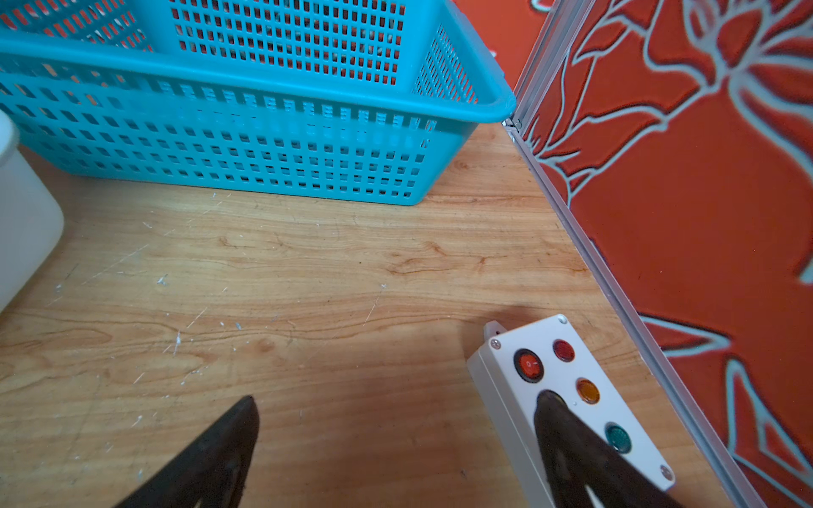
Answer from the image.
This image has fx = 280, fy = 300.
In gripper-forward terms, how far away is the teal basket @ x=326, y=98 from the tips, in inches? Roughly is fine.
Answer:
4 inches
the move, not forward, that aims the claw at the teal basket @ x=326, y=98, in inches? Roughly is fine.
Answer:
left 2 inches, then up 3 inches
